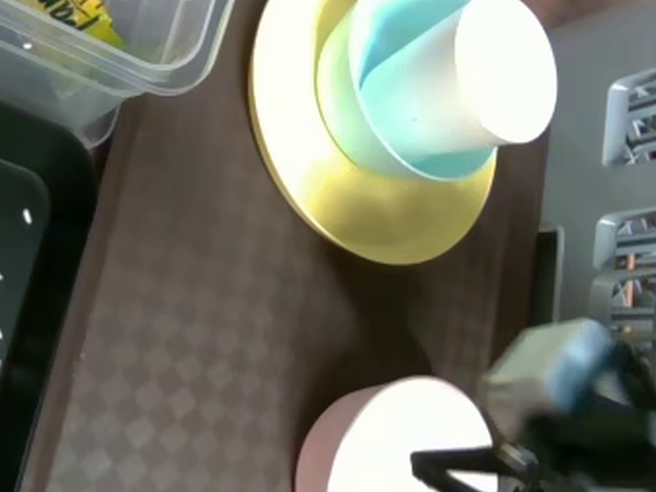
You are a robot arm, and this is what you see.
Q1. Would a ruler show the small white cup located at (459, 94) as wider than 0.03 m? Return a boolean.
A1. true

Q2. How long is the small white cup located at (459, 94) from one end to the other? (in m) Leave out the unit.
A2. 0.095

